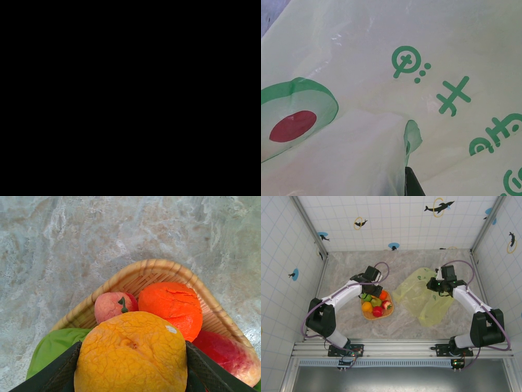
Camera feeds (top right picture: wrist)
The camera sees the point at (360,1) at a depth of 11.1 in.
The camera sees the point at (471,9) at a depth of 8.0 in.
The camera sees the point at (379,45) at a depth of 10.0 in.
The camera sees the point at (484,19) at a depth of 7.8 in.
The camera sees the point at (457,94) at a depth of 8.2 in.
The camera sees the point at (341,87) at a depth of 11.0 in.
